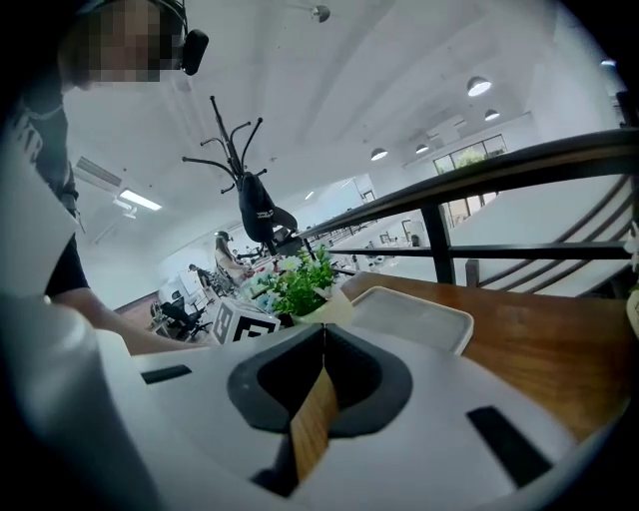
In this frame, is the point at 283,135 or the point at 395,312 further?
the point at 283,135

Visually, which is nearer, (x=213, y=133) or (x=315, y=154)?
(x=213, y=133)

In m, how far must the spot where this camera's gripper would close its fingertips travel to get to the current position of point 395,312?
0.315

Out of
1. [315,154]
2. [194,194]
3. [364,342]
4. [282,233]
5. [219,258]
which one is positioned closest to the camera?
[364,342]

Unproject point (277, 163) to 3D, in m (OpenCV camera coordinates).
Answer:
(-1.221, -2.333, 3.548)

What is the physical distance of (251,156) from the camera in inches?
124.16

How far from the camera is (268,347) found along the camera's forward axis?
0.233 ft

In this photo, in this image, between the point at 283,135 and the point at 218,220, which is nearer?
the point at 283,135

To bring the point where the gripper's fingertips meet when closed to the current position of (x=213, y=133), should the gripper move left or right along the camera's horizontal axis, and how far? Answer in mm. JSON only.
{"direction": "left", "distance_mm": 2019}

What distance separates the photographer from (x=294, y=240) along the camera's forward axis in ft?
4.638

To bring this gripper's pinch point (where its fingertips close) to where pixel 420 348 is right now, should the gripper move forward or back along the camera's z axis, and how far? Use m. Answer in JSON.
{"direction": "back", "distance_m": 0.043}

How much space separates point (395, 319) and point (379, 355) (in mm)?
315

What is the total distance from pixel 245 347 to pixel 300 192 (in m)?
4.607

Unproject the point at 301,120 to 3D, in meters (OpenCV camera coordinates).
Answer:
(-0.527, -3.085, 2.857)

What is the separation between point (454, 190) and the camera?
0.295 meters

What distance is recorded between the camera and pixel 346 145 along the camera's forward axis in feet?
13.322

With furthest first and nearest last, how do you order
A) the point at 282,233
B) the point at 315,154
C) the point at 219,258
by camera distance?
the point at 315,154, the point at 219,258, the point at 282,233

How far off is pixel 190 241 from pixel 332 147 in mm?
4904

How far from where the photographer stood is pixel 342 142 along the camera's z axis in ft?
13.048

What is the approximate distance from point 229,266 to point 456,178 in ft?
7.910

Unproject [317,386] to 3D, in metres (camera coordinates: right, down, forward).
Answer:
(-0.013, 0.278, 0.249)

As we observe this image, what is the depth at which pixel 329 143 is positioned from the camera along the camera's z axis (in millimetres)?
3855

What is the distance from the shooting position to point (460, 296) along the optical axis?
0.284 metres

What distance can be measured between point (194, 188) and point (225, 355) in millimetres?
4690

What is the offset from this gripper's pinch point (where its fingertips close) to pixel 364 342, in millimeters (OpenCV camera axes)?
(30, -2, -31)

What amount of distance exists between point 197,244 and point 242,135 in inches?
127.14

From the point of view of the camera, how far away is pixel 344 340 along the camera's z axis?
82 millimetres
